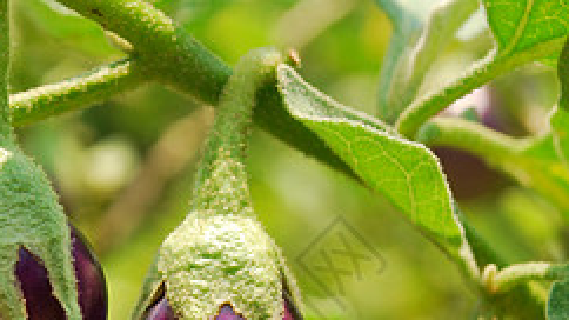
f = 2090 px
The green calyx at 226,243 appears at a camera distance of 0.428 metres.
